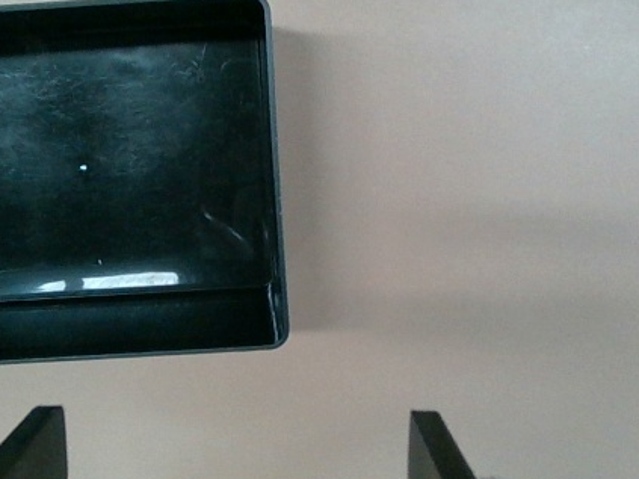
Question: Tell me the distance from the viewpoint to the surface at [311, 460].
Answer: 0.549 metres

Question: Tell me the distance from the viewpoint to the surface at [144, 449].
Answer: 0.533 metres

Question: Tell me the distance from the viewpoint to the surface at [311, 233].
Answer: 0.493 metres

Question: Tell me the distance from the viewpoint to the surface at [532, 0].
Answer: 0.458 metres

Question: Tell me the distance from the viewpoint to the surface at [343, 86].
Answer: 0.464 metres

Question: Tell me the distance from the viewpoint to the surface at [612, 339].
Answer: 0.538 metres

